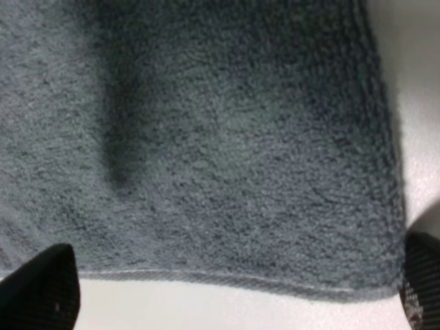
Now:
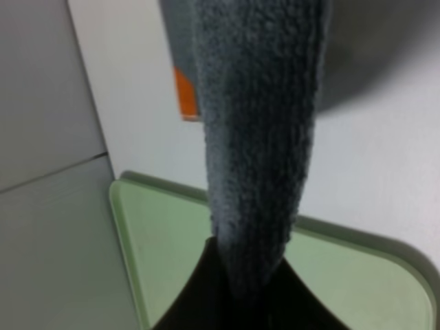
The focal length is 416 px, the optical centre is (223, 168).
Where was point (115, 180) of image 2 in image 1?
out of view
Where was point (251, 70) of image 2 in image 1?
moved
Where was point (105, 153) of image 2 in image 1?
out of view
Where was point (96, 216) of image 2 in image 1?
out of view
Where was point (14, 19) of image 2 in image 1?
out of view
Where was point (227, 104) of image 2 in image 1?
moved
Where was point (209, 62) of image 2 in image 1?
moved
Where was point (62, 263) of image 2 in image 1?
out of view
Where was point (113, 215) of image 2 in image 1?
out of view
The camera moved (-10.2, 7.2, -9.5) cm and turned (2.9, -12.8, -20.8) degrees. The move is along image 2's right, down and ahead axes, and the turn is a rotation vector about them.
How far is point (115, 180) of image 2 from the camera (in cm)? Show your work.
Match in image 1: out of view, so can't triangulate
Estimated depth: about 52.4 cm
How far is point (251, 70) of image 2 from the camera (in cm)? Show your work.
Match in image 1: it moved, so can't triangulate
Estimated depth: about 8.7 cm
